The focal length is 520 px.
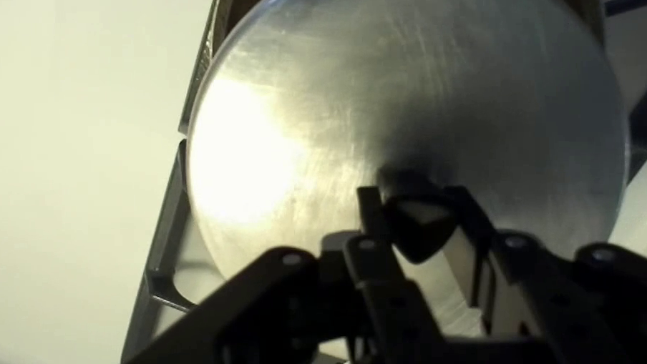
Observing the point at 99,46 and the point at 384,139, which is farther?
the point at 99,46

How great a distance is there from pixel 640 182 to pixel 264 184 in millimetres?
241

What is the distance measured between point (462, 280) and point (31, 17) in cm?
30.9

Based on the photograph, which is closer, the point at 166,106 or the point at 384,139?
the point at 384,139

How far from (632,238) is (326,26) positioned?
0.261m

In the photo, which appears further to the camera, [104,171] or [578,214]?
[104,171]

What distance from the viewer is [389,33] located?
6.70 inches

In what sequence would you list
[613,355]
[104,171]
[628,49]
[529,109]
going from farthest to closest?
[104,171], [628,49], [529,109], [613,355]

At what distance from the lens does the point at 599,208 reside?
18.8cm

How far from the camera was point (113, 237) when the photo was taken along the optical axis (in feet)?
1.268

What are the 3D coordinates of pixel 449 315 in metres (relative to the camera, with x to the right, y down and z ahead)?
(0.047, 0.050, 0.200)

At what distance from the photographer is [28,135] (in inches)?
14.14

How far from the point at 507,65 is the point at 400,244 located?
0.230 ft

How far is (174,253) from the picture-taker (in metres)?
0.395

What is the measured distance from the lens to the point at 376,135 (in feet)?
0.595

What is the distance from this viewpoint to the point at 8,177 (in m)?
0.377

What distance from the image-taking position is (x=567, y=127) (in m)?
0.179

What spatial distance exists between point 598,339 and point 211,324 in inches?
2.64

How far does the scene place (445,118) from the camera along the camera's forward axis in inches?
7.03

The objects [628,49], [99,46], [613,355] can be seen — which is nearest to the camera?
[613,355]

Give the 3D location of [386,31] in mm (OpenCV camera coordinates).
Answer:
(20, -49, 170)

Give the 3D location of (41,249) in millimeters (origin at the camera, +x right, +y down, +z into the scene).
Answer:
(-215, 51, 402)

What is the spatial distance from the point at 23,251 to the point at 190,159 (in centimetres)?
28.8
